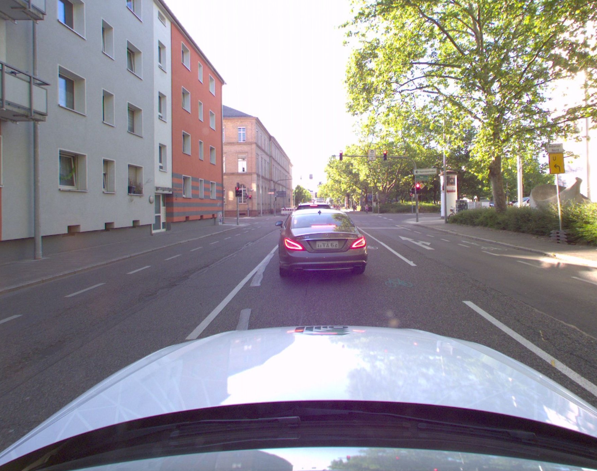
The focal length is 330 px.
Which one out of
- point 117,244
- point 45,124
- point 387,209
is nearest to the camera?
point 45,124

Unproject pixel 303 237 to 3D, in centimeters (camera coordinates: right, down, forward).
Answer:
(10, 1, 628)

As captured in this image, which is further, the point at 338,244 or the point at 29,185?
the point at 29,185

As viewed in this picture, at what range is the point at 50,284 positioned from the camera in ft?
24.9

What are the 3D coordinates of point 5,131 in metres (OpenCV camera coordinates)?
(-7.90, -2.80, 9.07)

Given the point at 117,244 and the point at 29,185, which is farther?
the point at 117,244

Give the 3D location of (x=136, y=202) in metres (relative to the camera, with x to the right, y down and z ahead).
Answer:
(-7.42, -1.54, 15.39)

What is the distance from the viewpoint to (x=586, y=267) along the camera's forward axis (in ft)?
24.7

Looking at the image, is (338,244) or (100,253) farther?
(100,253)

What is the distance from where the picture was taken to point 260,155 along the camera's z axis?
45.0 m

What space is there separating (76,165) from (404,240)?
12.8 meters

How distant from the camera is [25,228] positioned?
32.6 ft

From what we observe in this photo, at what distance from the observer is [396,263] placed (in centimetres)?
827

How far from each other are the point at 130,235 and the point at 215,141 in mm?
13334

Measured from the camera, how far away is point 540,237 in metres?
12.6

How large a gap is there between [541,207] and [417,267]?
30.5 ft

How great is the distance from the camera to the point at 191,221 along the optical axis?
72.9 feet

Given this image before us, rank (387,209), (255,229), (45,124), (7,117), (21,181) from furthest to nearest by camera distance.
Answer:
(387,209)
(255,229)
(45,124)
(21,181)
(7,117)

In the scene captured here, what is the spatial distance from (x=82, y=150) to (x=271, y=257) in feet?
26.5

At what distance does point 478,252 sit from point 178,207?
53.0ft

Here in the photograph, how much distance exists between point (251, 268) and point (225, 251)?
378 cm

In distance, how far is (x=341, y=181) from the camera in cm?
7108

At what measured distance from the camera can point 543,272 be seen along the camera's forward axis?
23.0ft
